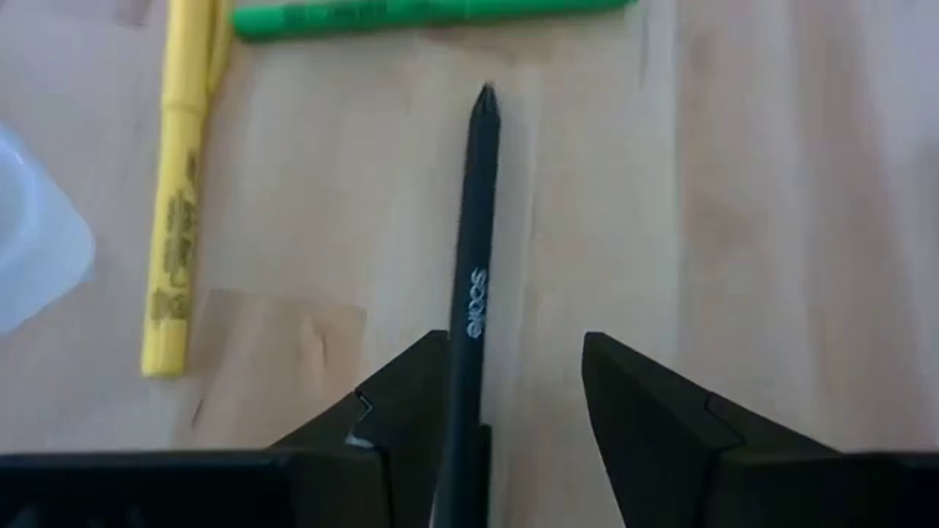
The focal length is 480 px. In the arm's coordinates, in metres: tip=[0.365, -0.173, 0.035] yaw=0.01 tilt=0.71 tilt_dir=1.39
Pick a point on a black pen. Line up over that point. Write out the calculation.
Black pen: at (470, 294)
Where the gripper would land: (496, 367)
Error right in the image ~ -0.008 m
Error up in the image ~ 0.018 m
Image right, in the arm's axes = (cos(yaw), sin(yaw)) = (cos(0.01), sin(0.01)) = (1.000, 0.010)
Image up, in the arm's axes = (-sin(yaw), cos(yaw)) = (-0.010, 1.000)
Move = error right * image right + error up * image up = -0.008 * (1.000, 0.010) + 0.018 * (-0.010, 1.000) = (-0.008, 0.018) m
Target = tip + move = (0.365, -0.173) + (-0.008, 0.018) = (0.357, -0.155) m
Distance to move = sqrt((-0.008)**2 + 0.018**2) = 0.01970 m
Already lined up (within 0.02 m)? 0.01970 < 0.02, so yes
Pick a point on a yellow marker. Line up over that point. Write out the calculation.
Yellow marker: at (181, 191)
Where the gripper would land: (496, 367)
Error right in the image ~ -0.089 m
Error up in the image ~ 0.045 m
Image right, in the arm's axes = (cos(yaw), sin(yaw)) = (cos(0.01), sin(0.01)) = (1.000, 0.010)
Image up, in the arm's axes = (-sin(yaw), cos(yaw)) = (-0.010, 1.000)
Move = error right * image right + error up * image up = -0.089 * (1.000, 0.010) + 0.045 * (-0.010, 1.000) = (-0.089, 0.044) m
Target = tip + move = (0.365, -0.173) + (-0.089, 0.044) = (0.276, -0.129) m
Distance to move = sqrt((-0.089)**2 + 0.044**2) = 0.099 m
Already lined up (within 0.02 m)? 0.099 >= 0.02, so no
